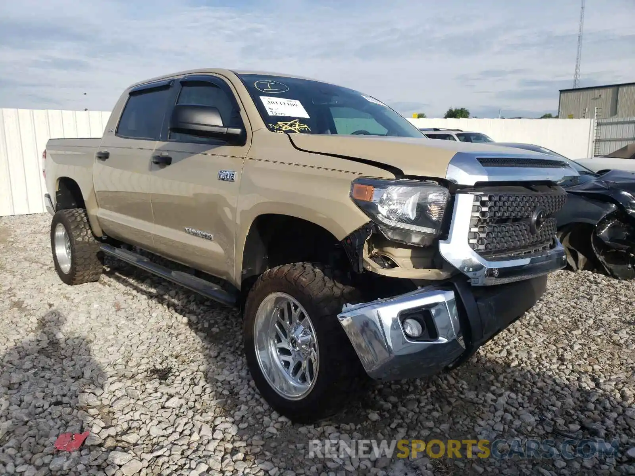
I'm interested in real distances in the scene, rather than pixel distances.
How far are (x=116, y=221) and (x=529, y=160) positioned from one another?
358 cm

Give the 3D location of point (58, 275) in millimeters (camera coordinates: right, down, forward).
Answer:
(-2967, 435, 5816)

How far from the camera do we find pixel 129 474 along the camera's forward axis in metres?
2.48

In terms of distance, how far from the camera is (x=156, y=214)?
3.97 metres

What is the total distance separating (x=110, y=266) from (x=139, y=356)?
2858mm

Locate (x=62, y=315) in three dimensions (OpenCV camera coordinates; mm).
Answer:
(-2329, 711, 4621)

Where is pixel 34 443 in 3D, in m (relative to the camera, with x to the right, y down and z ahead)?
(-1.52, 1.10, 2.71)

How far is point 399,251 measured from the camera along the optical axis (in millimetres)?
2416

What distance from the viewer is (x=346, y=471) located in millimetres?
2504

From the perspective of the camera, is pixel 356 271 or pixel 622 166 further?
pixel 622 166

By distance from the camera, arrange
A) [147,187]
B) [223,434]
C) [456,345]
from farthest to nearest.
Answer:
[147,187] > [223,434] > [456,345]

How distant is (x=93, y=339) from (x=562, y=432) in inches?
135

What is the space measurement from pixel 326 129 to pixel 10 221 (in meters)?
9.06

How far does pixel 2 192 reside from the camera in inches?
416

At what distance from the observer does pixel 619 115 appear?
35344 mm

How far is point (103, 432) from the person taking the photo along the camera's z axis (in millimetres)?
2801

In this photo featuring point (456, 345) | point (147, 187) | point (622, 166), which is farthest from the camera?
point (622, 166)

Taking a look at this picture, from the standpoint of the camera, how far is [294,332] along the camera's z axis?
2.84m

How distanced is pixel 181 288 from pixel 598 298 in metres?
4.16

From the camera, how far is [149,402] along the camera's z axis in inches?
123

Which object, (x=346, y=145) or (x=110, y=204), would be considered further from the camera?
(x=110, y=204)

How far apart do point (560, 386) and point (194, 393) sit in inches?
92.7
